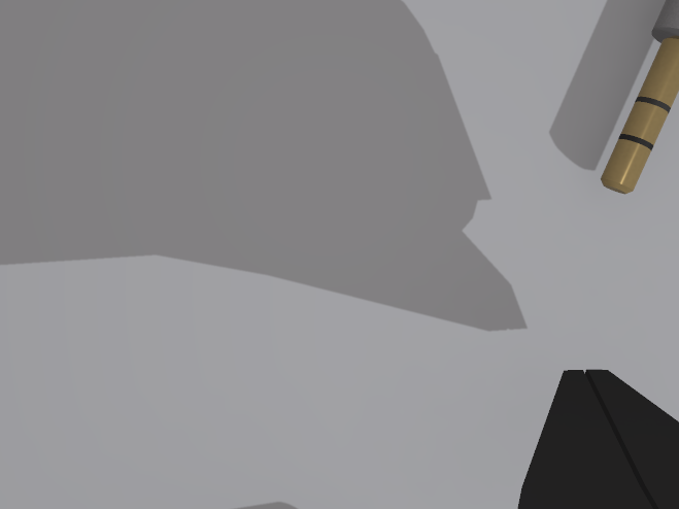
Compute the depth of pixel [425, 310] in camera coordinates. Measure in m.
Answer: Around 0.141 metres
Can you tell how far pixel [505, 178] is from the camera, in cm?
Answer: Around 13.8 centimetres
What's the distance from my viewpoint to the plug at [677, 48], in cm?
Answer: Around 12.8 centimetres
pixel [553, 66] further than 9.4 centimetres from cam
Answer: Yes
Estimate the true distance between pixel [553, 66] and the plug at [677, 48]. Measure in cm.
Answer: Around 2.2 centimetres
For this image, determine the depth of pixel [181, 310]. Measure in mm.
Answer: Around 139 millimetres
